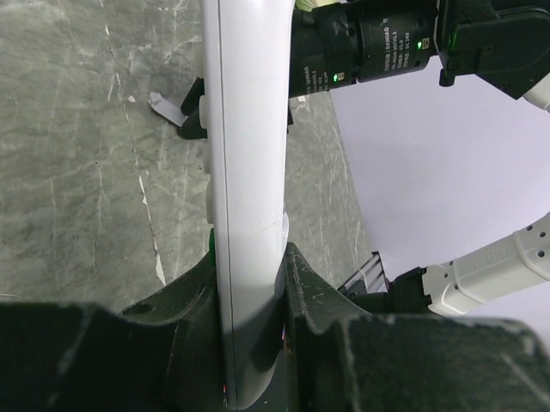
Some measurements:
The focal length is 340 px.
deeper object, point (x=465, y=207) vs point (x=481, y=32) - point (x=465, y=207)
far object point (x=152, y=286) vs point (x=218, y=176) - point (x=152, y=286)
point (x=13, y=271) camera depth - 17 centimeters
depth of point (x=367, y=165) - 80 centimeters
point (x=72, y=184) distance from viewpoint - 21 centimeters
